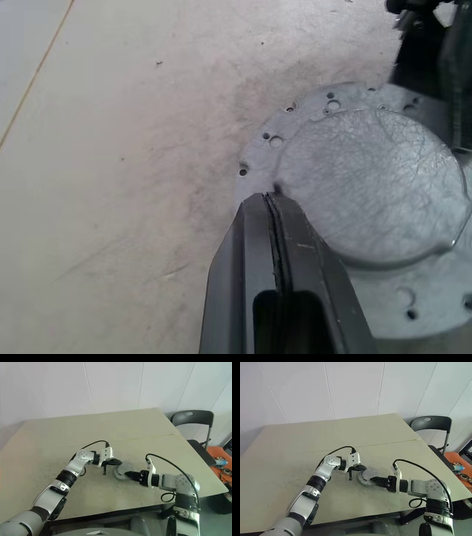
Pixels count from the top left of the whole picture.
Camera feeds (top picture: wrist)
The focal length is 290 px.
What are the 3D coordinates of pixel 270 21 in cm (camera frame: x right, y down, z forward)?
(2.4, -11.4, 21.0)

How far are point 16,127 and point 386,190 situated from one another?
0.27m

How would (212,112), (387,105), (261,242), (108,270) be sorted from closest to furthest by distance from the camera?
(261,242), (387,105), (108,270), (212,112)

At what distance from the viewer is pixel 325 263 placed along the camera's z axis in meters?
0.06

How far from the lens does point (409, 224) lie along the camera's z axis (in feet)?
0.29

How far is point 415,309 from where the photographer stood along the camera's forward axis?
8.1cm

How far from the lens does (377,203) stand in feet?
0.30

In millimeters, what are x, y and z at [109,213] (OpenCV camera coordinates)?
(-72, 20, 164)

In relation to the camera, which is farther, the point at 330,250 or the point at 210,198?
the point at 210,198

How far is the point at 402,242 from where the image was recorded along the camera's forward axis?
3.35 inches

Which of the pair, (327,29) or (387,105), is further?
(327,29)

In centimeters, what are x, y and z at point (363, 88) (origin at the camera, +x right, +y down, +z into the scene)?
(5.3, -3.7, 12.0)

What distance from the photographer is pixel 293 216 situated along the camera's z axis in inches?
2.98

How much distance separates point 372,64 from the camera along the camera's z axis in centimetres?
17.2

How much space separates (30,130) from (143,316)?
0.594 ft

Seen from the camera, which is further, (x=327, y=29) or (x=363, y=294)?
(x=327, y=29)

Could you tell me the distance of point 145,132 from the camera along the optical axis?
0.18 metres

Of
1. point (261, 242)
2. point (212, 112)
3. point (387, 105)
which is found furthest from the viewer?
point (212, 112)

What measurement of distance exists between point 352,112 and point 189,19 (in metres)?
0.18

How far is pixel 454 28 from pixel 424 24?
37 mm

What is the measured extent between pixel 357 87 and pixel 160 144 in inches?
4.46

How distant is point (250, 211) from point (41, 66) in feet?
0.92

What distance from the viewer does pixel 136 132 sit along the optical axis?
188mm
